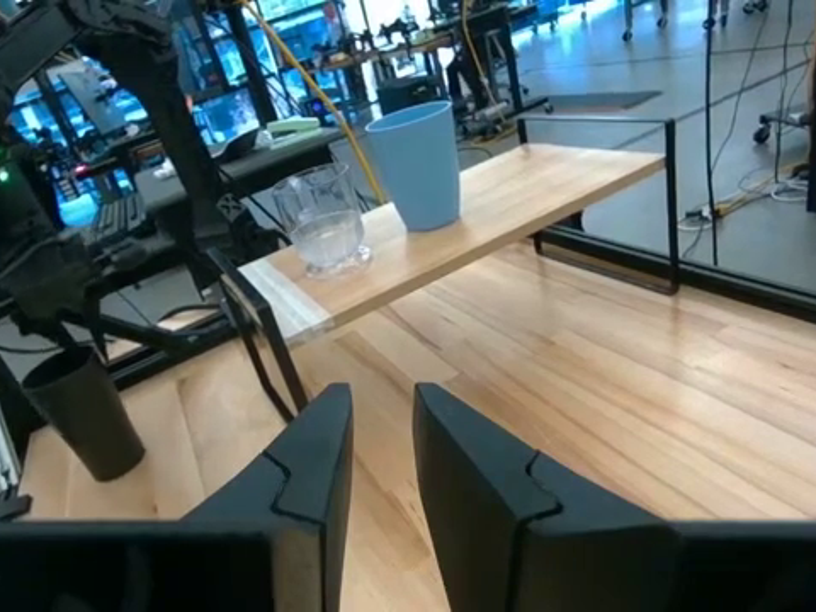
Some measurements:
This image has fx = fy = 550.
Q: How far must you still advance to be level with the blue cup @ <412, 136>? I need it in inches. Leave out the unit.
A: 16
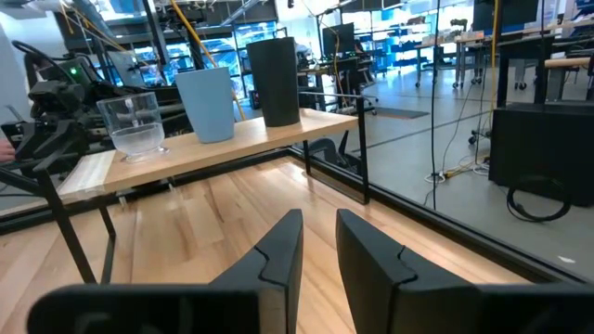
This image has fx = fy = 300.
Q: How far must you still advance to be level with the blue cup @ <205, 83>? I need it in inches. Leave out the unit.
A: 13
